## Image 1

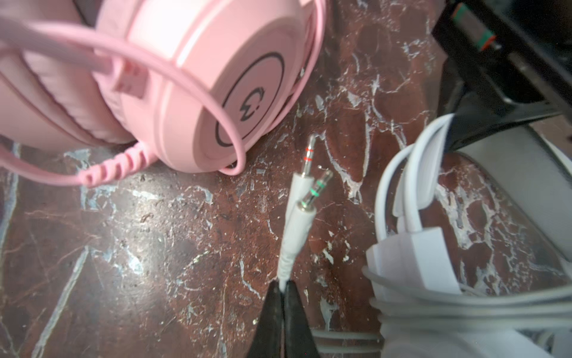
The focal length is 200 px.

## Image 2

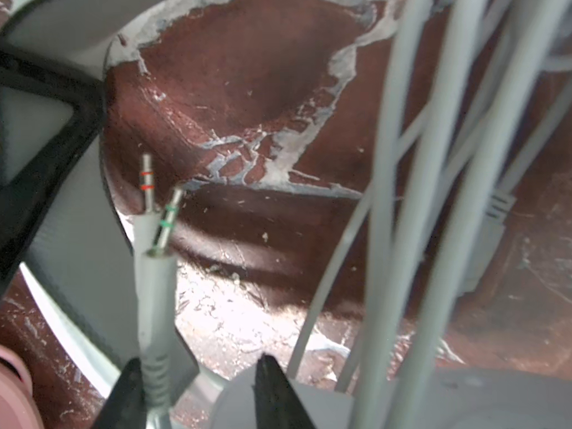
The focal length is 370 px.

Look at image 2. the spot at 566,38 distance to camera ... 5.4 inches
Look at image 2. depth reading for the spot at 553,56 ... 5.4 inches
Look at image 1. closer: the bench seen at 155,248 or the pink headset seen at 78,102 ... the pink headset
